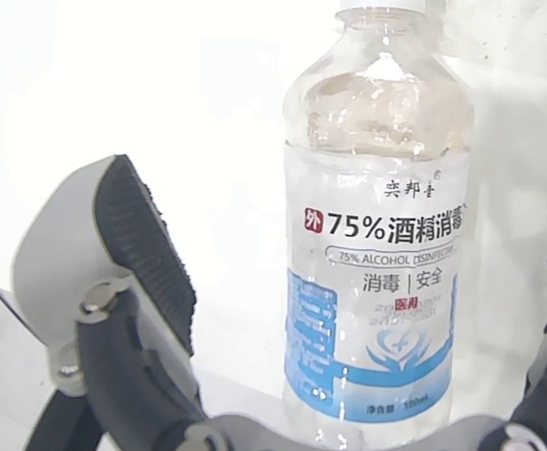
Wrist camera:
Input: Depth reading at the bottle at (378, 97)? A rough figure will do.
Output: about 5 inches
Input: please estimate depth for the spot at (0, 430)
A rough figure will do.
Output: about 60 inches
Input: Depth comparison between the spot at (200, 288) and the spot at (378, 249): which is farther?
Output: the spot at (200, 288)
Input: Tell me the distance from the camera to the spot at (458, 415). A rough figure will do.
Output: about 8 inches
